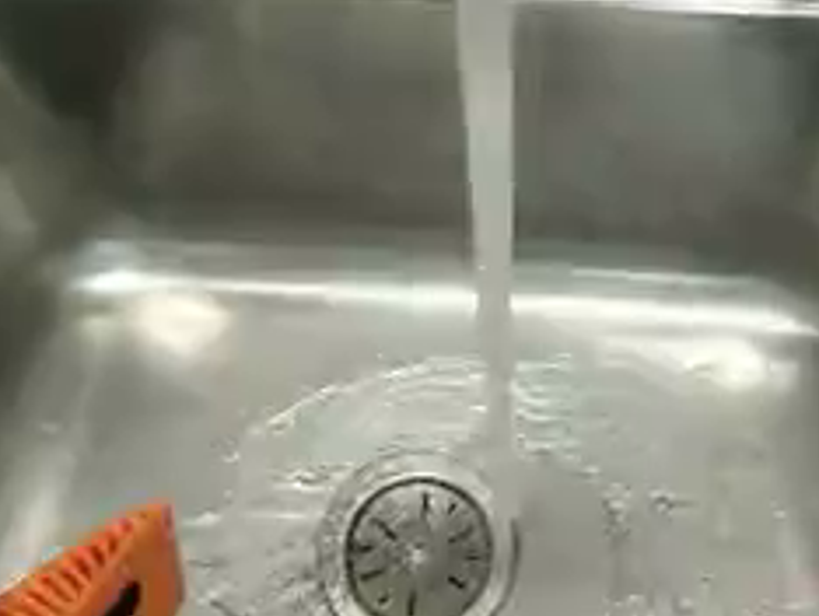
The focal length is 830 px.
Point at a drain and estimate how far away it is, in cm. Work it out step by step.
Pixel: (418, 558)
Endpoints: (323, 556), (509, 556)
Apparent size = 509 - 323 = 186 px
True size: about 10.4 cm
Depth = focal length * true size / apparent size = 830 * 10.4 / 186 = 46.4 cm
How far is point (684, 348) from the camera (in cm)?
49.0
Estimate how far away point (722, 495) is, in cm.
46.3
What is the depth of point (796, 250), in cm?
45.5
